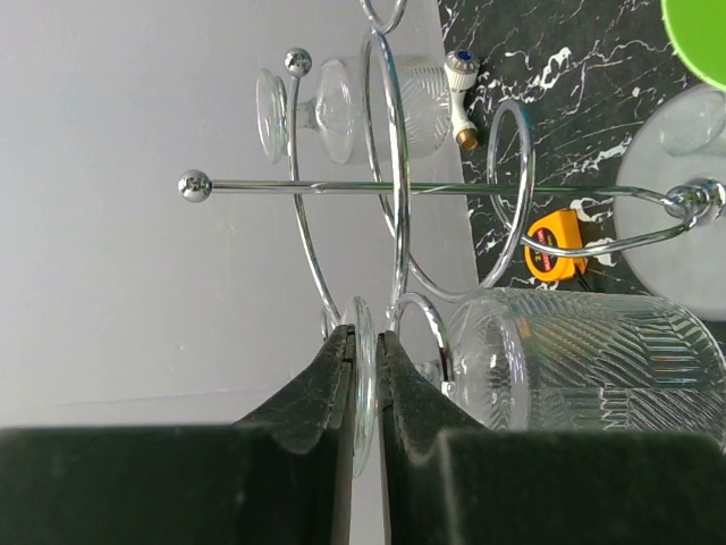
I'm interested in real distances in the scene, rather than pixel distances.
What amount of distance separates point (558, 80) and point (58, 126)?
478 mm

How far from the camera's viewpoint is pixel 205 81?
538 millimetres

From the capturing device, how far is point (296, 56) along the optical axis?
0.829ft

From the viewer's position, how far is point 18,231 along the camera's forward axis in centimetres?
46.5

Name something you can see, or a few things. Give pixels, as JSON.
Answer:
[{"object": "clear ribbed wine glass", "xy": [596, 358]}]

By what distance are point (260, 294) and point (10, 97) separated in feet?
1.01

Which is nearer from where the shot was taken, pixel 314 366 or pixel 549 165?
pixel 314 366

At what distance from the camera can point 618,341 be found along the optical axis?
14.3 centimetres

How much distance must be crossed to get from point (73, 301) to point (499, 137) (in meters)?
0.45

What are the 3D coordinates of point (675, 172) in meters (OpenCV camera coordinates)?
(0.198, -0.064, 0.304)

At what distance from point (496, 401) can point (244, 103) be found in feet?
1.62

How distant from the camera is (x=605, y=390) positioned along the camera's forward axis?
0.444 feet

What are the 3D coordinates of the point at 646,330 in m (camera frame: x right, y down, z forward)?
(0.087, 0.018, 0.147)

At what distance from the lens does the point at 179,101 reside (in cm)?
52.6

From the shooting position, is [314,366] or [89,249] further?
[89,249]

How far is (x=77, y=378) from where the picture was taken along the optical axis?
0.46m

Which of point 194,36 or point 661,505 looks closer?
point 661,505

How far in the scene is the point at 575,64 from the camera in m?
0.40
